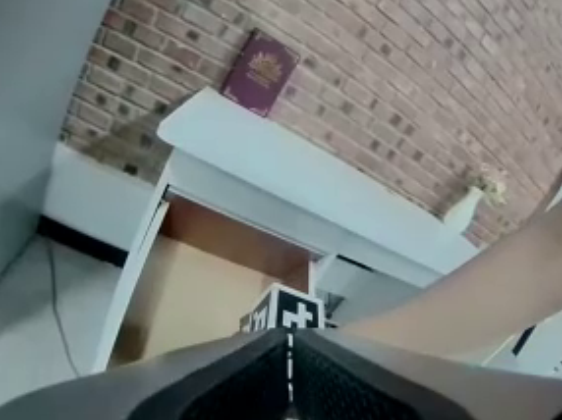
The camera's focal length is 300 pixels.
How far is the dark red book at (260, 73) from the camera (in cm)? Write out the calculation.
True size ≈ 16.3 cm
Edges: (235, 59), (284, 87)
Apparent size = √((284 - 235)² + (87 - 59)²) = 56 px
Distance from the camera = focal length × true size / apparent size = 300 × 16.3 / 56 = 87.3 cm
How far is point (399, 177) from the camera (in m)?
1.10
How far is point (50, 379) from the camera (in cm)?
55.7
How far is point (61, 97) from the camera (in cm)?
66.2
